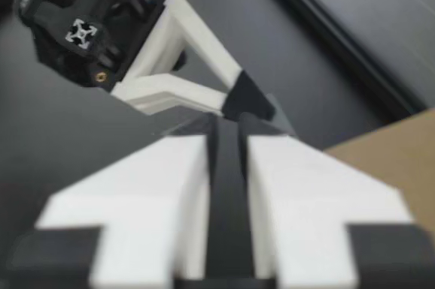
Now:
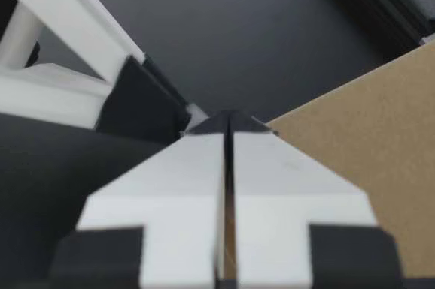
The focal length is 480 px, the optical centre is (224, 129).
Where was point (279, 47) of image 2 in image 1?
[328, 130]
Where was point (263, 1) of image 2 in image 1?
[316, 99]
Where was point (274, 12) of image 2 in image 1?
[324, 107]
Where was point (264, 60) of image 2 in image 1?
[317, 138]
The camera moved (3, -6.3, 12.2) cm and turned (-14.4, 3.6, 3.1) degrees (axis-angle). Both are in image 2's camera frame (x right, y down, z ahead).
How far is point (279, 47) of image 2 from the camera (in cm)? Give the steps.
In image 1: (328, 130)
Lens distortion: small
Corrected for the turn = (328, 130) rotated by (14.4, -3.6, -3.1) degrees = (296, 3)
Disparity in y = 3 - 47 = -44 px
Pixels from centre = 3 - 129 = -126 px
Depth = (focal length * move down - pixels from centre * move ahead) / disparity = (480 * (-6.3) - (-126) * 12.2) / (-44) = (-3024 - (-1537.2)) / (-44) = -1486.8 / (-44) = 33.8 cm
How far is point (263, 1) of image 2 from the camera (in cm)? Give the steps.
In image 1: (316, 99)
Lens distortion: small
Corrected for the turn = (316, 99) rotated by (14.4, -3.6, -3.1) degrees = (284, -30)
Disparity in y = -30 - 1 = -31 px
Pixels from centre = -30 - 129 = -159 px
Depth = (focal length * move down - pixels from centre * move ahead) / disparity = (480 * (-6.3) - (-159) * 12.2) / (-31) = (-3024 - (-1939.8)) / (-31) = -1084.2 / (-31) = 35.0 cm
